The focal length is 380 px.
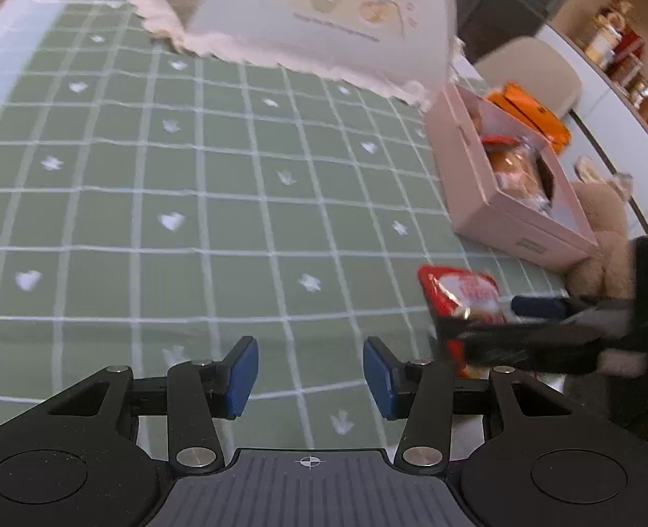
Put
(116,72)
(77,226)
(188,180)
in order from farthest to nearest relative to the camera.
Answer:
(116,72)
(188,180)
(77,226)

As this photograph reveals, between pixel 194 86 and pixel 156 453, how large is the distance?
0.320 metres

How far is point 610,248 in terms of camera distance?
38.4 centimetres

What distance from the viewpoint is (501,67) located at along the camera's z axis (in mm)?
1218

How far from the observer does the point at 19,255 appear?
0.620 feet

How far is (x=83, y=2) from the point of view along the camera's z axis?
0.345m

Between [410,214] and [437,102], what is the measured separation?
19.1cm

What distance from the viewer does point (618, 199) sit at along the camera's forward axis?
432 mm

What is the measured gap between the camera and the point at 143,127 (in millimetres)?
281

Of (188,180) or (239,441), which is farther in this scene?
(188,180)

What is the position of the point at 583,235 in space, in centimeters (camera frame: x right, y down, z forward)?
(33.0, -3.3, 40.7)

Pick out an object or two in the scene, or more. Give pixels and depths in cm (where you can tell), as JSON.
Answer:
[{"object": "box", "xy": [508, 201], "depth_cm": 32.8}, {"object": "green checked tablecloth", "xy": [205, 222], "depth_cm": 26.2}, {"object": "orange packet", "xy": [534, 114], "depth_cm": 50.6}, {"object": "white mesh food cover", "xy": [323, 6]}]

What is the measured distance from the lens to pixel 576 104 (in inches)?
42.69

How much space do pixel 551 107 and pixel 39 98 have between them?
55.88 inches

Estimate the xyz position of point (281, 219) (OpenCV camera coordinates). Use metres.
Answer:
(-0.032, -0.034, 0.292)

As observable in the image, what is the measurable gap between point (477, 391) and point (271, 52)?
0.434 meters

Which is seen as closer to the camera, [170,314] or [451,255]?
[170,314]

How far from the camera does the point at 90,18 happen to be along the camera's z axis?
0.331m
